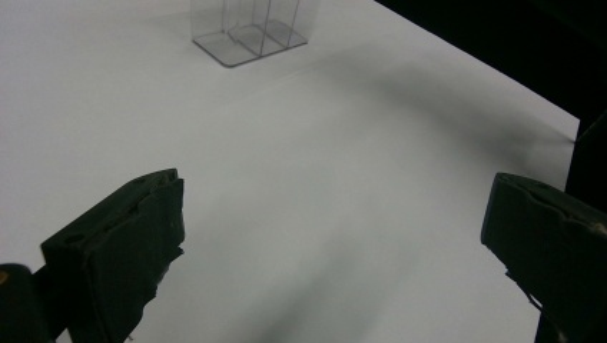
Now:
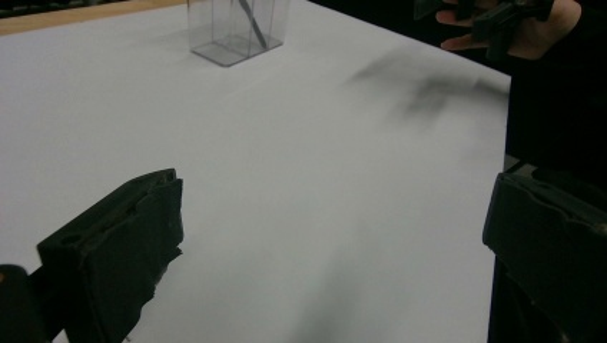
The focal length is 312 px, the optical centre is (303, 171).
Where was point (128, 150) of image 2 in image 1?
[67, 179]
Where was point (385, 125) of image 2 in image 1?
[411, 173]
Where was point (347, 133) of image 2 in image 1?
[358, 182]
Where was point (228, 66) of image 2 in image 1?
[232, 67]
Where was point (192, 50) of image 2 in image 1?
[194, 41]
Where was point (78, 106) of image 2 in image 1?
[26, 103]
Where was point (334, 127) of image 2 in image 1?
[344, 171]
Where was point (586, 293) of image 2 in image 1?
on the gripper
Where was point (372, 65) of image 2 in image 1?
[412, 82]
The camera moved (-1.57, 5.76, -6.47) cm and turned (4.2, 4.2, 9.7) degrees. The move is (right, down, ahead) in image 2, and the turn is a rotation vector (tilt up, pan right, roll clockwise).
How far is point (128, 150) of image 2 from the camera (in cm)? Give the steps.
Same point in image 1: (67, 179)
Lens distortion: small
With the camera's turn undone = (67, 179) rotated by (-4.2, -4.2, -9.7) degrees = (34, 248)
Parallax in y = 248 - 150 = 98 px
Pixels from centre = 248 - 171 = 77 px
Depth = (focal length · move down - pixels from centre · move ahead) / parallax = (312 · 5.76 - 77 · (-6.47)) / 98 = (1797.12 - (-498.19)) / 98 = 2295.31 / 98 = 23.4 cm
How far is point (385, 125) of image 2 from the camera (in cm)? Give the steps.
Same point in image 1: (411, 173)
Lens distortion: small
With the camera's turn undone = (411, 173) rotated by (-4.2, -4.2, -9.7) degrees = (387, 180)
Parallax in y = 180 - 125 = 55 px
Pixels from centre = 180 - 171 = 9 px
Depth = (focal length · move down - pixels from centre · move ahead) / parallax = (312 · 5.76 - 9 · (-6.47)) / 55 = (1797.12 - (-58.23)) / 55 = 1855.35 / 55 = 33.7 cm
